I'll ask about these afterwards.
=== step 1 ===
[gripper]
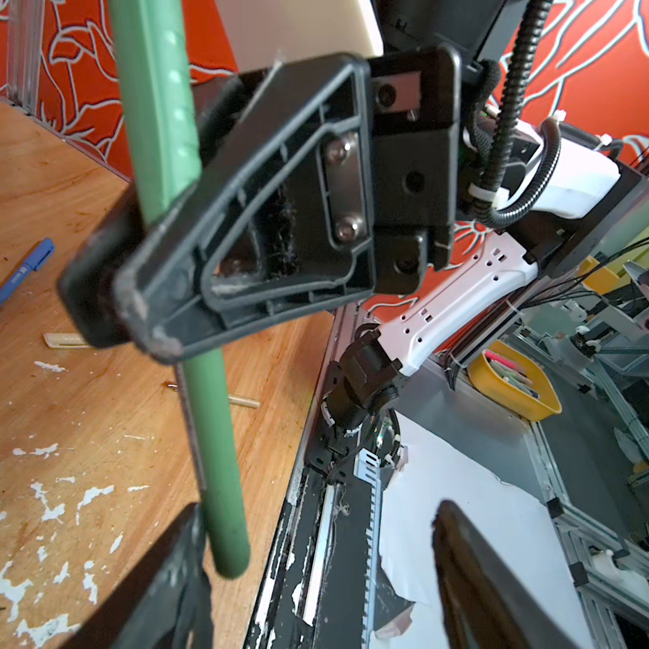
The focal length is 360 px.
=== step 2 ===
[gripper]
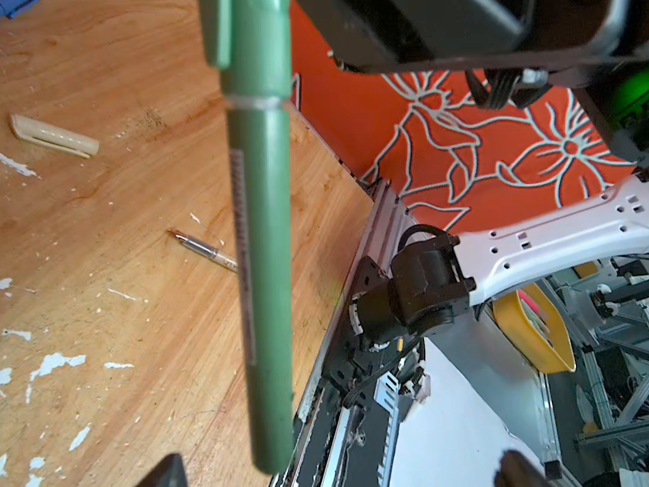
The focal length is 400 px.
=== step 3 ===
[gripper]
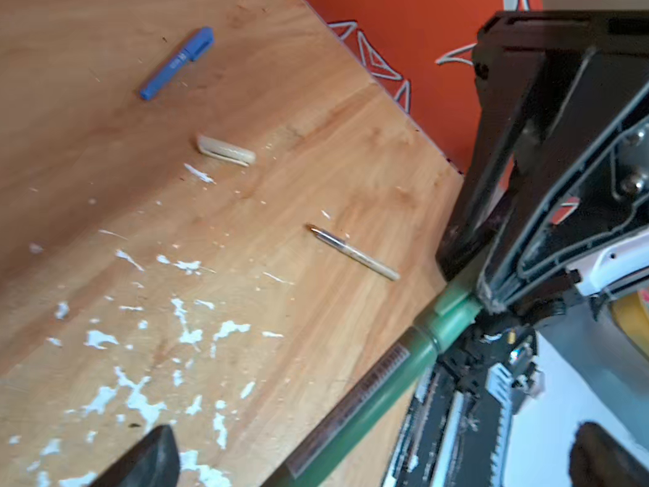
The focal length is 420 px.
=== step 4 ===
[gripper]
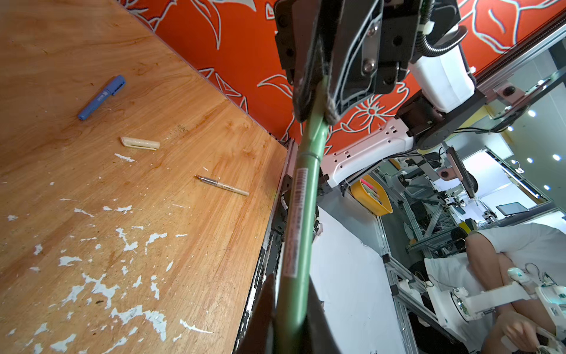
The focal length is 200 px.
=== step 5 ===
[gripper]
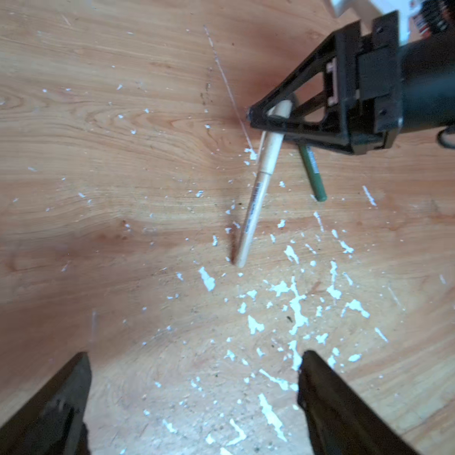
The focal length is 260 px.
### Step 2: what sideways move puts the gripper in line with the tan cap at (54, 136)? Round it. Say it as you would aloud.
Left by twenty-two centimetres

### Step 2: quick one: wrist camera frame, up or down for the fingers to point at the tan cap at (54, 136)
Up

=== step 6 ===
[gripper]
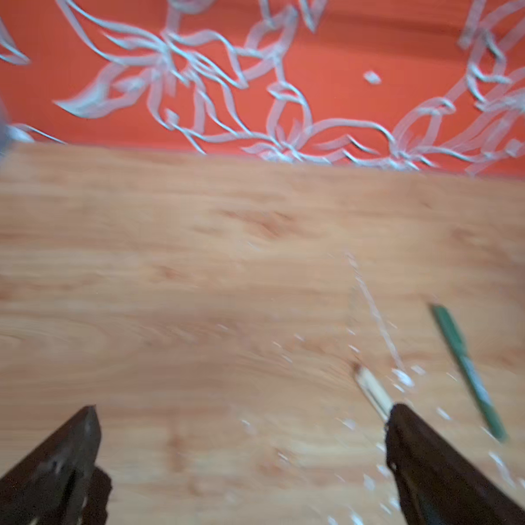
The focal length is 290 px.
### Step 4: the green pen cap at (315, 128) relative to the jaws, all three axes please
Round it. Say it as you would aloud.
Right by one centimetre, up by six centimetres and forward by three centimetres

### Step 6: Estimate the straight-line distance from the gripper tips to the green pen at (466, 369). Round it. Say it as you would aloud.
Thirty-five centimetres

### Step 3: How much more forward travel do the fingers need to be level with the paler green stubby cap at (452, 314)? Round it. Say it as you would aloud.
Four centimetres

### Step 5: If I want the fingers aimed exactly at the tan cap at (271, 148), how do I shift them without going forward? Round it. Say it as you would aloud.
Right by seven centimetres and up by four centimetres

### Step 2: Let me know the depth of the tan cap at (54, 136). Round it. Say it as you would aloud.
Thirty-one centimetres

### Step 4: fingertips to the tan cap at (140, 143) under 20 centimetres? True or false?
False

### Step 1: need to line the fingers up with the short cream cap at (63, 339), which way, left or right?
Left

